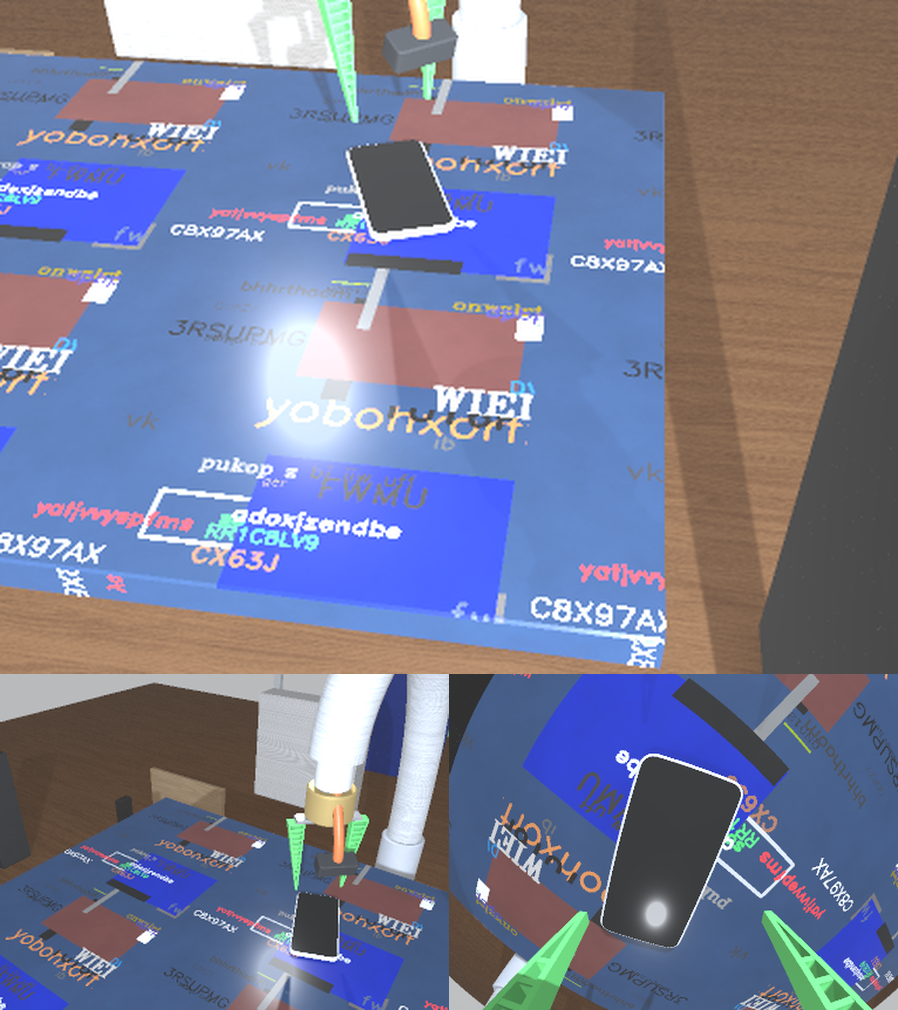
Given the phone at x=667, y=849 and the spot at x=846, y=971, return the one farther from the camera.
Answer:
The spot at x=846, y=971
Depth ordering question: the spot at x=535, y=682 in front of the spot at x=483, y=820 relative to the camera?
Answer:
Yes
Depth estimate for the spot at x=831, y=725, please. Measure in inches. Round it.
Answer:
Approximately 5 inches
Not the pixel distance, the real one: how far is the spot at x=831, y=725 from the phone at x=667, y=849? Measure in inches. Round it.
Answer:
Approximately 7 inches
I'd like the distance from the camera to the spot at x=671, y=817. Measure in inches. Round it.
Answer:
Approximately 6 inches
In this image, is the spot at x=661, y=868 over 10 inches away from the camera?
Answer:
No
